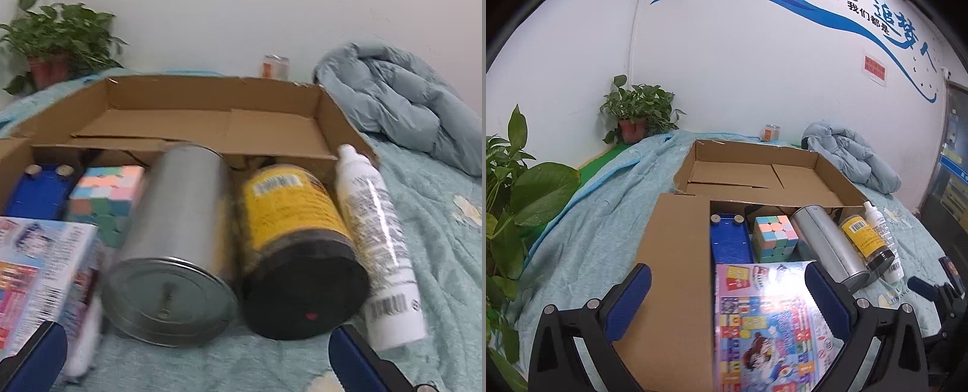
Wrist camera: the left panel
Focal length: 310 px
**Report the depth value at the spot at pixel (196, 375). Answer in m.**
0.156 m from the camera.

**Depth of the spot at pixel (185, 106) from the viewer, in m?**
About 0.580 m from the camera.

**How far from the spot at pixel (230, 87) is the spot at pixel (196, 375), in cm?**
approx 50.2 cm

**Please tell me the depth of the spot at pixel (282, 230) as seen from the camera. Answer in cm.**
Looks like 17.4 cm.

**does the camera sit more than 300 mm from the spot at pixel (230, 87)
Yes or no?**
yes

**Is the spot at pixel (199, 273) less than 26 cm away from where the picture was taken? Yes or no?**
yes

